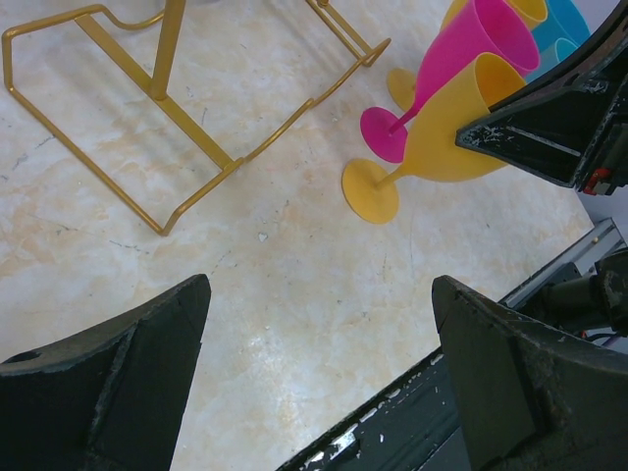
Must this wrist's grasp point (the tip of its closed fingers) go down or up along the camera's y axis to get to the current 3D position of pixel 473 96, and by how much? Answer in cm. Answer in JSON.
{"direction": "up", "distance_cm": 11.4}

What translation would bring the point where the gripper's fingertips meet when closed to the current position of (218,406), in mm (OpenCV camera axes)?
(-72, 101, 118)

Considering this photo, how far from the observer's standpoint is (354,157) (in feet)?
1.363

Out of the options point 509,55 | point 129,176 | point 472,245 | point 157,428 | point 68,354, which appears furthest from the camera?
point 472,245

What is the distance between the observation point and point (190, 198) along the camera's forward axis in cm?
25.8

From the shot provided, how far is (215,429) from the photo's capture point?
26.2 centimetres

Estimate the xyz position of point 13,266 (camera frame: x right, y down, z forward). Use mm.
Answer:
(-190, 19, 236)

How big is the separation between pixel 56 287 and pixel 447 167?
28.7 cm

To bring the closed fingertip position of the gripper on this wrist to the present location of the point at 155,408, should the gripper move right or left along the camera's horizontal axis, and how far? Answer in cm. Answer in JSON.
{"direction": "left", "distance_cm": 4.5}

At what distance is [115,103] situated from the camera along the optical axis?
303 mm

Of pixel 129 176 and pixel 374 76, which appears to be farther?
pixel 374 76

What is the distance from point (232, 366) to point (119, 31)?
0.295 metres

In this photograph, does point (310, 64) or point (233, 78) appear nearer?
point (233, 78)

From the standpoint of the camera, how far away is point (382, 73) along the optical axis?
493 mm

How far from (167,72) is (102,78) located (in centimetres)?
9.2

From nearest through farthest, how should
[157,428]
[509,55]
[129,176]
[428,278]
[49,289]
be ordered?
[157,428], [49,289], [129,176], [509,55], [428,278]

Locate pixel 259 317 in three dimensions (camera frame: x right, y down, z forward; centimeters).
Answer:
(-4.7, 6.4, 30.4)

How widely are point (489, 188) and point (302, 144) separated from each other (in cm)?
28.9

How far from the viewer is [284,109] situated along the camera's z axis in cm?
38.9

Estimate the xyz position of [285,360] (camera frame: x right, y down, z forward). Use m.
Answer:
(-0.027, 0.098, 0.302)

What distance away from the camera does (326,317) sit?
0.333m

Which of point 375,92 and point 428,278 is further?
point 375,92

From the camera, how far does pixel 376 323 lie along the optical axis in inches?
14.06

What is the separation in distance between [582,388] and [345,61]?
1.528 feet

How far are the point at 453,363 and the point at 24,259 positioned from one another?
0.849ft

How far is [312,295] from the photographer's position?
0.334m

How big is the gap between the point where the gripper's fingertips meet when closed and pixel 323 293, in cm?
19.3
